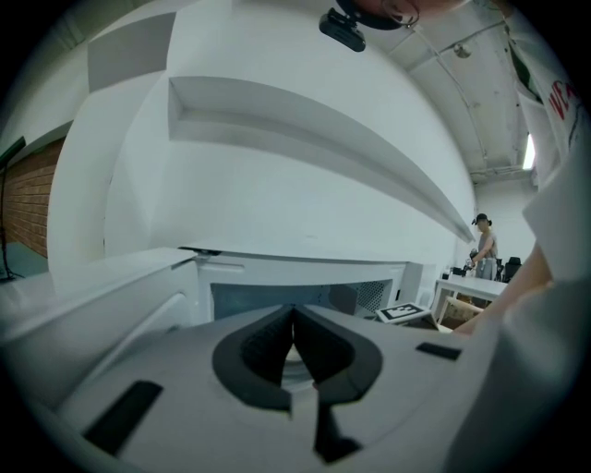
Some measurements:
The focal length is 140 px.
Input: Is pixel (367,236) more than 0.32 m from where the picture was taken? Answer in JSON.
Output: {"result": true}
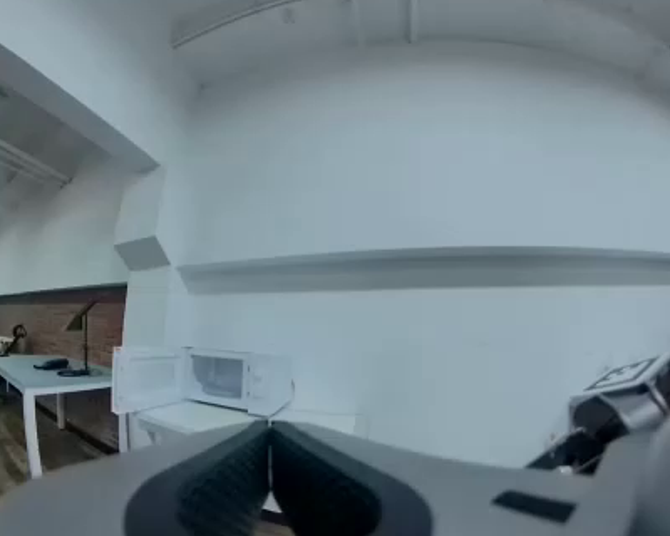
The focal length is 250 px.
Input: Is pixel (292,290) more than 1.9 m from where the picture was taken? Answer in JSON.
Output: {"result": false}
